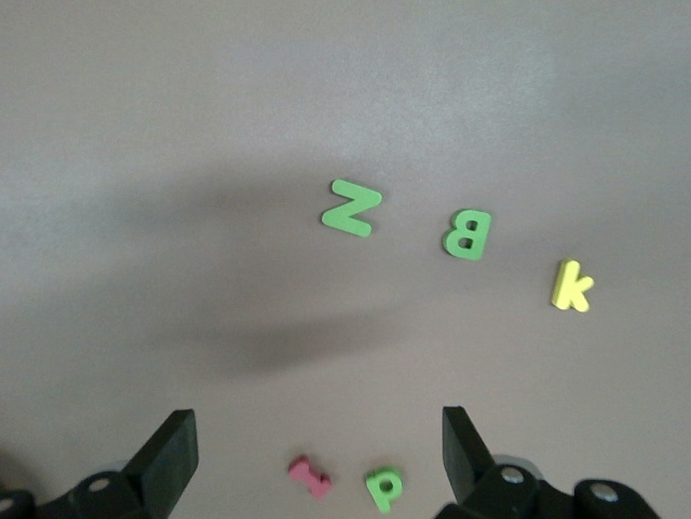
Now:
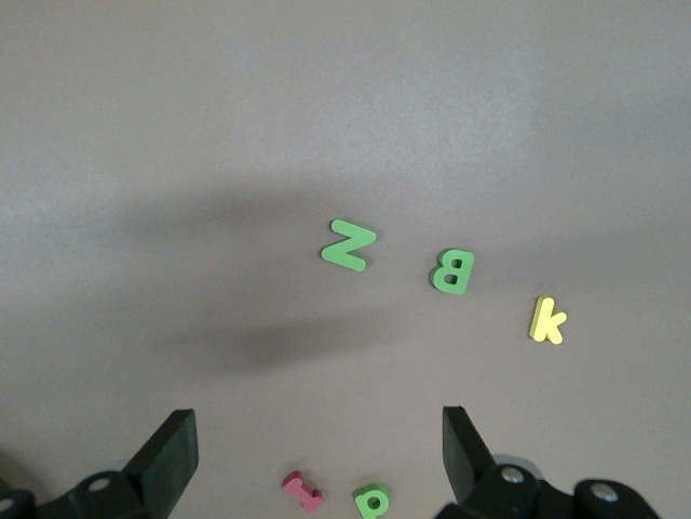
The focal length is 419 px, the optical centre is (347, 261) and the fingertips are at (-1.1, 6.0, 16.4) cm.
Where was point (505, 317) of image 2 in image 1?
[525, 284]
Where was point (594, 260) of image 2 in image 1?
[623, 217]
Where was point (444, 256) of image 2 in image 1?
[457, 218]
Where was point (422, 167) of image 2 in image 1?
[431, 119]
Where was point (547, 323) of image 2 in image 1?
[572, 289]
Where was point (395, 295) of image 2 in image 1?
[404, 263]
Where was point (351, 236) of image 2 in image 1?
[355, 198]
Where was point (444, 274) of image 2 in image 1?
[458, 237]
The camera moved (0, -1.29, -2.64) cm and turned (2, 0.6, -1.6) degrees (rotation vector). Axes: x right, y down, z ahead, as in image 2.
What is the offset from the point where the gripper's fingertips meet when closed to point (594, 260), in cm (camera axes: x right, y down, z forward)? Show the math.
Same point in image 1: (623, 217)
Lens distortion: small
Corrected for the turn = (623, 217) rotated by (-2, -0.6, 1.6) degrees = (617, 240)
Disparity in x = 617 − 594 = 23 px
Pixels from centre = 617 − 347 = 270 px
Depth = (focal length × move right − pixels from centre × move ahead) ÷ disparity = (419 × 0 − 270 × (-2.64)) ÷ 23 = (0 − (-712.8)) ÷ 23 = 712.8 ÷ 23 = 31.0 cm
Right of the camera = (x − centre x) × depth ÷ focal length = (594 − 347) × 31.0 ÷ 419 = 18.3 cm
Down from the camera = (y − centre y) × depth ÷ focal length = (260 − 261) × 31.0 ÷ 419 = -0.1 cm
From the fingertips = (right, down, depth) − fingertips = (18.3, -0.1, 31.0) − (-1.1, 6.0, 16.4) = (19.4, -6.1, 14.6) cm
Between the fingers? no
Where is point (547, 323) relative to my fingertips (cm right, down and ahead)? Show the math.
Same point in image 1: (572, 289)
Lens distortion: small
Corrected for the turn = (572, 289) rotated by (-2, -0.6, 1.6) degrees = (566, 310)
Disparity in x = 566 − 547 = 19 px
Pixels from centre = 566 − 347 = 219 px
Depth = (focal length × move right − pixels from centre × move ahead) ÷ disparity = (419 × 0 − 219 × (-2.64)) ÷ 19 = (0 − (-578.16)) ÷ 19 = 578.16 ÷ 19 = 30.4 cm
Right of the camera = (x − centre x) × depth ÷ focal length = (547 − 347) × 30.4 ÷ 419 = 14.5 cm
Down from the camera = (y − centre y) × depth ÷ focal length = (323 − 261) × 30.4 ÷ 419 = 4.5 cm
From the fingertips = (right, down, depth) − fingertips = (14.5, 4.5, 30.4) − (-1.1, 6.0, 16.4) = (15.6, -1.5, 14.0) cm
Between the fingers? no
